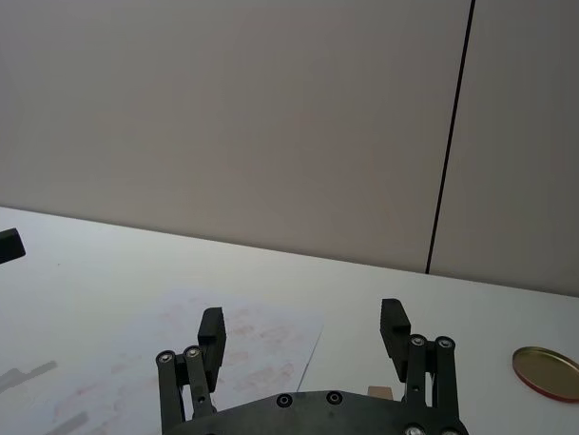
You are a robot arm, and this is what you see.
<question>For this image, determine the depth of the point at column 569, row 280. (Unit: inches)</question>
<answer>That's 18.6 inches.</answer>
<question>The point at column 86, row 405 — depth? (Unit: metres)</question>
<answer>Looks like 0.317 metres.</answer>
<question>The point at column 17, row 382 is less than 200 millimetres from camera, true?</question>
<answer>No</answer>
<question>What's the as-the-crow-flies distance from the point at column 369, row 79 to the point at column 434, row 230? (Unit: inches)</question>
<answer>Estimated: 8.5 inches.</answer>
